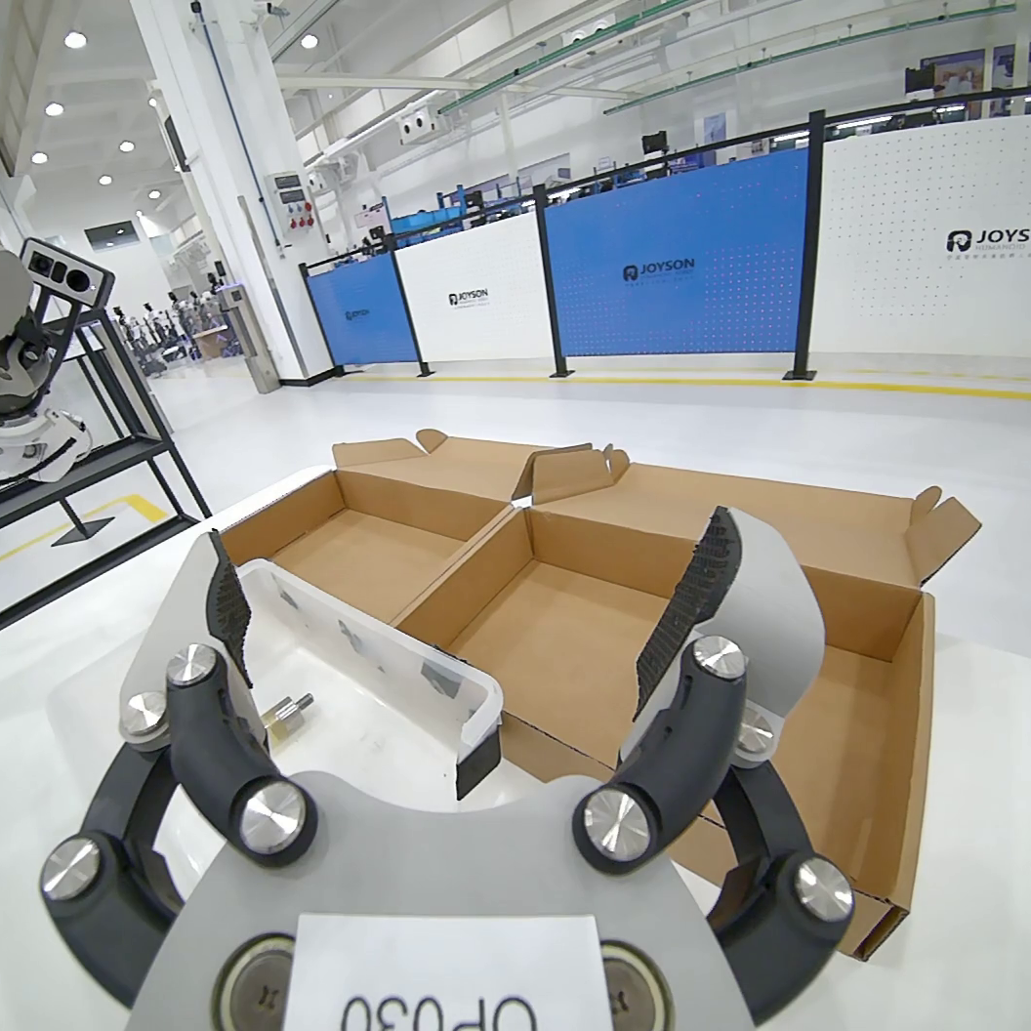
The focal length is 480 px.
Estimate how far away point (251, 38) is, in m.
3.292
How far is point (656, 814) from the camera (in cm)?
6.1
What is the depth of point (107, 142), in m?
4.554
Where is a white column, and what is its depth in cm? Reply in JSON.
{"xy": [228, 166], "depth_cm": 346.4}
